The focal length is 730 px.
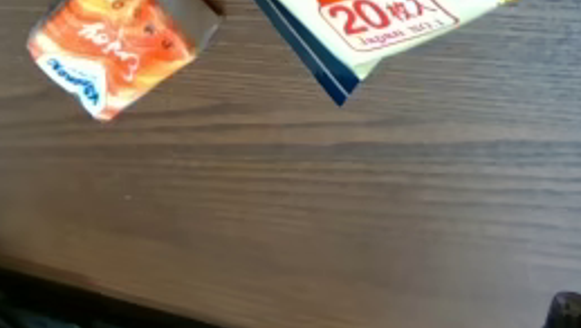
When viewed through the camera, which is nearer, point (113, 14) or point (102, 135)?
point (113, 14)

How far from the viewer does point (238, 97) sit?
1.015 ft

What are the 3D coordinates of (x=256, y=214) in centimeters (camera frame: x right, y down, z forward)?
(-1.8, 2.5, 37.2)

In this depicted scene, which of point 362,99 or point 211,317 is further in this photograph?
point 211,317

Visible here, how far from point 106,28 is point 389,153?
0.12m

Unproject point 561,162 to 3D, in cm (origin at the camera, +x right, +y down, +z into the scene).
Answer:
(9.5, -0.1, 27.3)

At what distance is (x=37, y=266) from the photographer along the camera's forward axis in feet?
1.74

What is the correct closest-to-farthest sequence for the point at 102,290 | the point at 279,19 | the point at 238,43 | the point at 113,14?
the point at 279,19 < the point at 113,14 < the point at 238,43 < the point at 102,290

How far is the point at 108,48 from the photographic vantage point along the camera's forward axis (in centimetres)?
27.2

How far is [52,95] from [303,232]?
0.14 metres

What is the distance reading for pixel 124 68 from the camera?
27.8 centimetres

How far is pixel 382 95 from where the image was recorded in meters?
0.28

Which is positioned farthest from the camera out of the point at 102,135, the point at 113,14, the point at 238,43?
the point at 102,135

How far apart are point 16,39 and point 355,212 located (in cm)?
18.0

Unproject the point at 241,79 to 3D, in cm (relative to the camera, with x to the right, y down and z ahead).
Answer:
(-2.1, -3.5, 30.1)

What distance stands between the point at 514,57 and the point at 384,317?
190 mm

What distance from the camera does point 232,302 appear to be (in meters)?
0.45

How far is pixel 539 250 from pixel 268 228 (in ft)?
0.42

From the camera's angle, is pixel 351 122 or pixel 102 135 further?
pixel 102 135

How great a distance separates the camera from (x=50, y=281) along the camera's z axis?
54.1cm

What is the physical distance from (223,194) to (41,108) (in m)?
0.11

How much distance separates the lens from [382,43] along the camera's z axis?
21.4cm

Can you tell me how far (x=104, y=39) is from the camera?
0.27 metres
